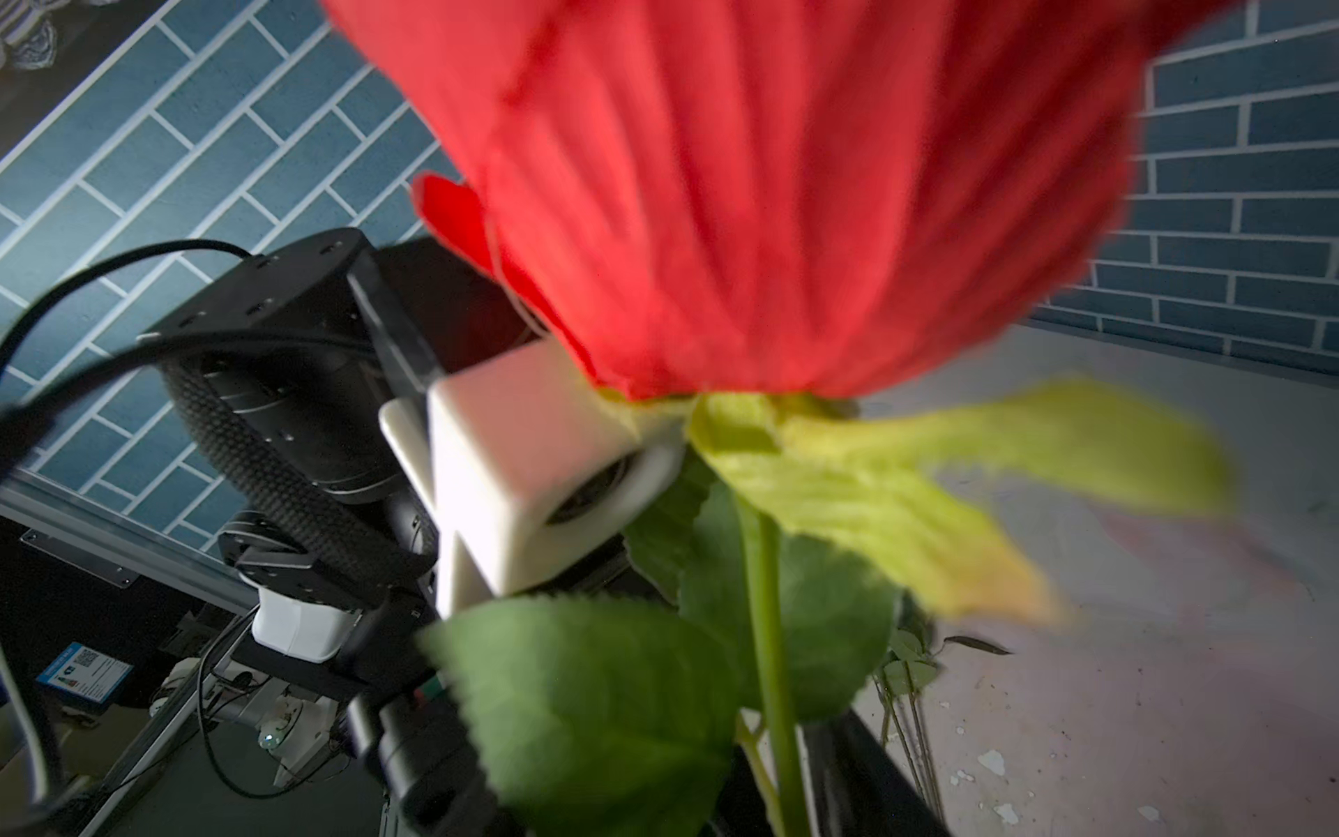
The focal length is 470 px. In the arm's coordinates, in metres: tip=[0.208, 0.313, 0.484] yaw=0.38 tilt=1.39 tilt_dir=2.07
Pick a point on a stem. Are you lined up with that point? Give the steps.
Stem: pixel (783, 745)
Spot straight below the gripper: below the picture
Error right in the picture ≈ 0.028 m
Error up in the picture ≈ -0.017 m, after correcting for the viewing angle (in raw pixels, the point is above the landing spot)
Picture right, in the arm's axes = (cos(yaw), sin(yaw)) = (cos(0.38), sin(0.38)) = (0.929, 0.371)
Picture up, in the arm's axes = (-sin(yaw), cos(yaw)) = (-0.371, 0.929)
Move = error right × picture right + error up × picture up = 0.028 × (0.929, 0.371) + (-0.017) × (-0.371, 0.929) = (0.032, -0.005) m
New position = tip + move = (0.208, 0.313) + (0.032, -0.005) = (0.240, 0.308) m
Distance to move = √(0.032² + (-0.005)²) = 0.032 m
Lined up (within 0.02 m)? 0.032 ≥ 0.02, so no
